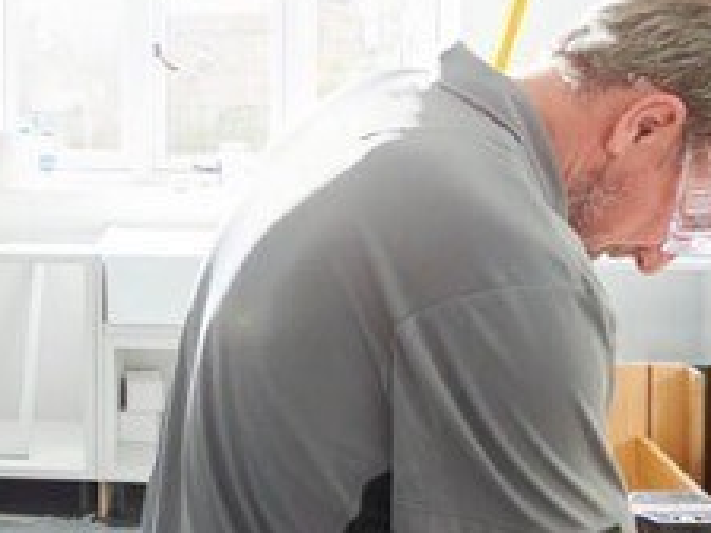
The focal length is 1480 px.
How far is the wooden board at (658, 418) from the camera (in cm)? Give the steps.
Endpoints: (659, 363), (659, 487)
True size ≈ 19.6 cm
Apparent size = 487 - 363 = 124 px
Distance from the camera = focal length * true size / apparent size = 1480 * 19.6 / 124 = 233.9 cm
